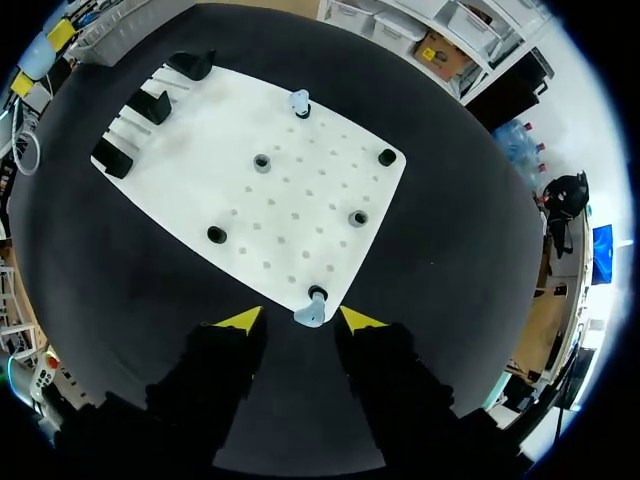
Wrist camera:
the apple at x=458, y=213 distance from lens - Not found.
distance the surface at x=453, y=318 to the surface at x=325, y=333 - 13.6 cm.
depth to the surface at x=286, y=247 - 14.7 cm.
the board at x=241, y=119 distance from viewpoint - 15.3 cm.
